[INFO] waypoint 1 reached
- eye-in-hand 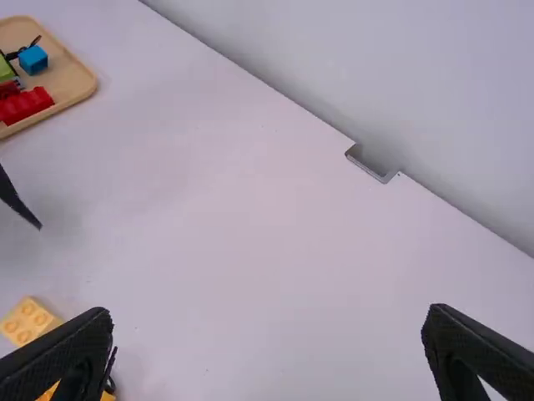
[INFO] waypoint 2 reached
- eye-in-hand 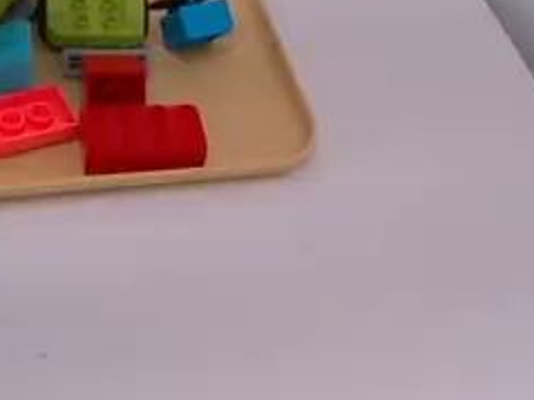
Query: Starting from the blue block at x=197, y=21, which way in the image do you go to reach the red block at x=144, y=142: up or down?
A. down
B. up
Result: A.
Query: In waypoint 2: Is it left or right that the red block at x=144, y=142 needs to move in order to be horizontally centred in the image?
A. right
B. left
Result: A.
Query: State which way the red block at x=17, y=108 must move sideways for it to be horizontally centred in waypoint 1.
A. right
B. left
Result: A.
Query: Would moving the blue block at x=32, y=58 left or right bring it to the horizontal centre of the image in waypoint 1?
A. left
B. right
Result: B.
